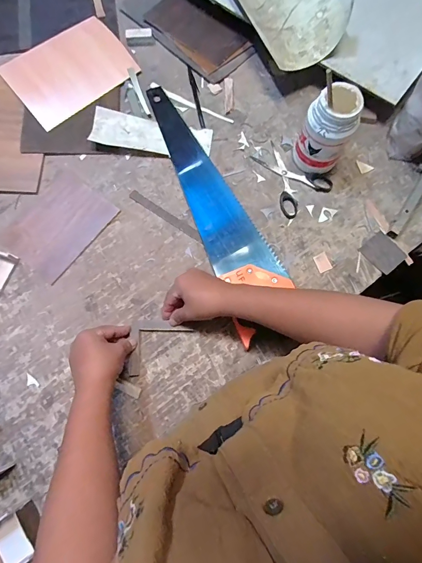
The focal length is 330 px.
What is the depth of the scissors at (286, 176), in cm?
58.5
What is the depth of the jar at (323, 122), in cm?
52.7
